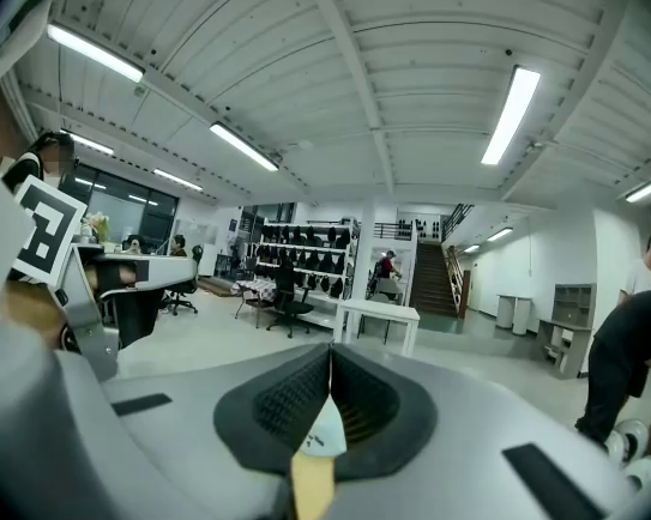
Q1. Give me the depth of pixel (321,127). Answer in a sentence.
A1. The camera is separated from pixel (321,127) by 2089 millimeters.

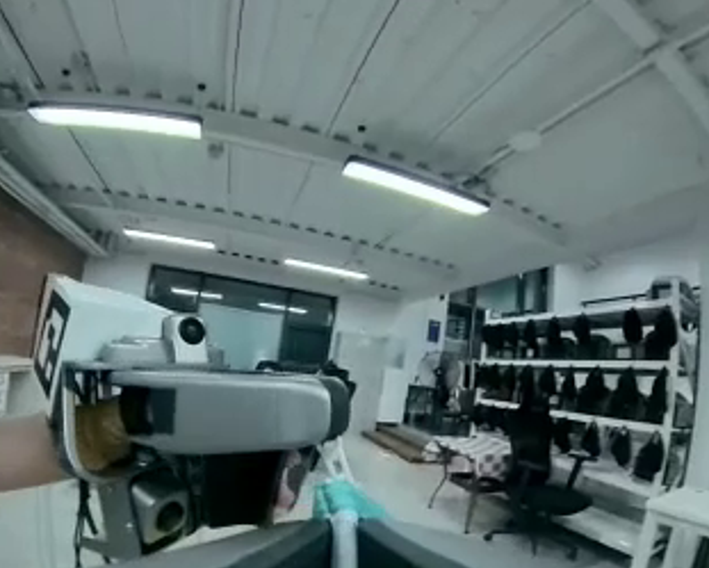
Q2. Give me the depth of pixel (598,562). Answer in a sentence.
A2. The camera is separated from pixel (598,562) by 1636 millimeters.

